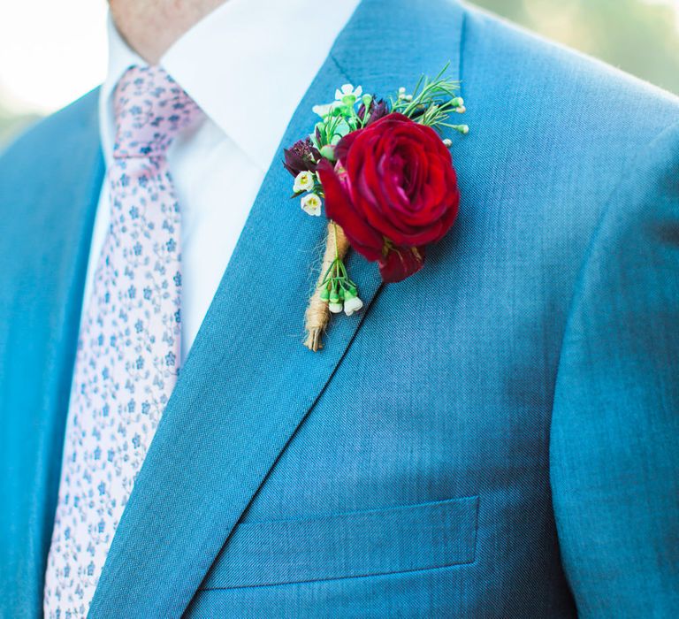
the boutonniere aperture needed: 0.07 m
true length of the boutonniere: 0.11 m
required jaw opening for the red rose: 0.05 m
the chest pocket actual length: 0.10 m
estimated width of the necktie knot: 0.04 m
